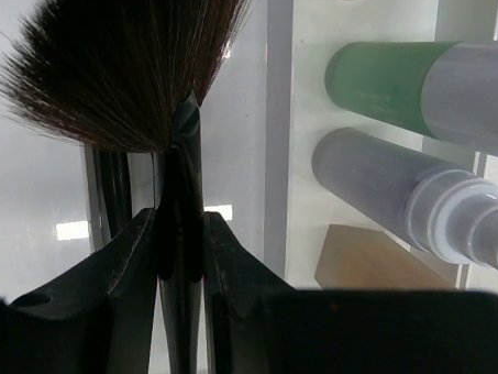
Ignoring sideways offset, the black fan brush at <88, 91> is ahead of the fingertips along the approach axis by 15 mm.
